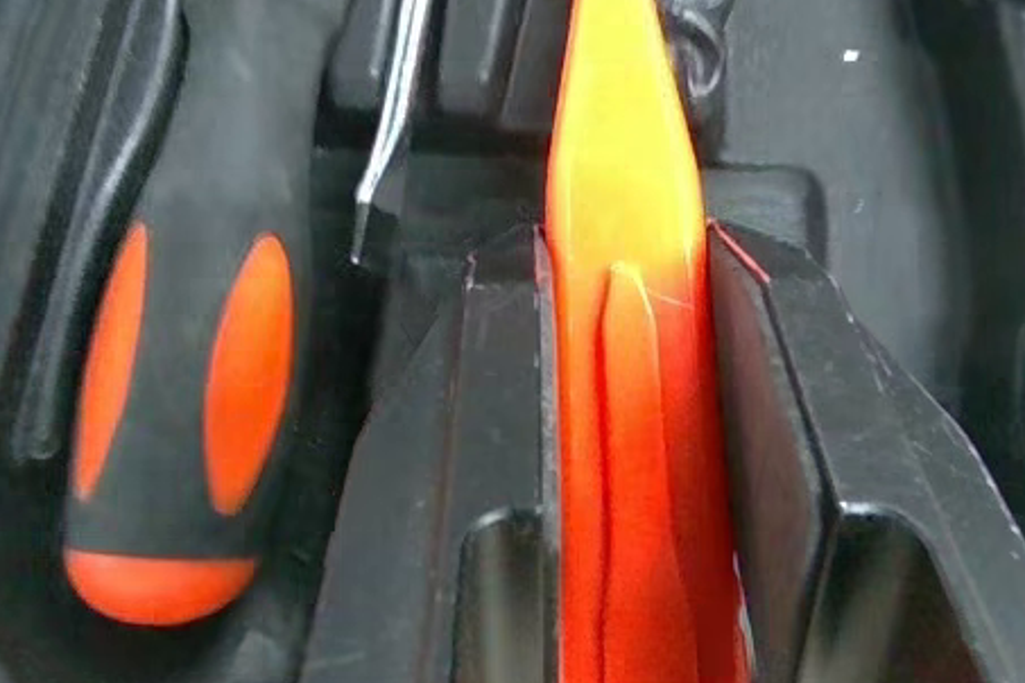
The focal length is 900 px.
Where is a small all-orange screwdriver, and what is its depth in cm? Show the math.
Pixel: (621, 114)
Edge pixels: (551, 273), (707, 269)
Size in pixels = √((707 − 551)² + (273 − 269)²) = 156 px
Physical size ≈ 1.5 cm
Distance from the camera = focal length × physical size / size in pixels = 900 × 1.5 / 156 = 8.7 cm
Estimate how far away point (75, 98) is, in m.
0.115
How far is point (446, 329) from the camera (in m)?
0.076
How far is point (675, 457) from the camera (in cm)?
7.8
